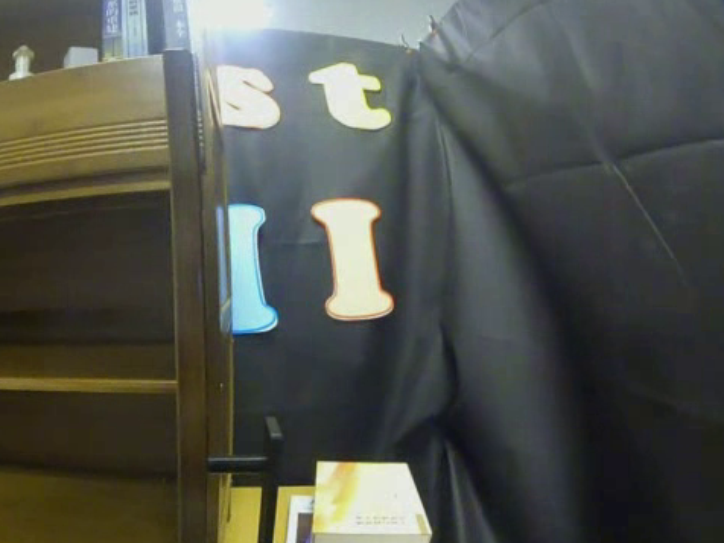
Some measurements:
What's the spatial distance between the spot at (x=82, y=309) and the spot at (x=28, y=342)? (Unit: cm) 11.5
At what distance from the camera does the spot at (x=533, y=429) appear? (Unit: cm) 86.3
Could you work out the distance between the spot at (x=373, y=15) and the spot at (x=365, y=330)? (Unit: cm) 102.7
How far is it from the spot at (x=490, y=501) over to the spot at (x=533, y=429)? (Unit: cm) 21.7
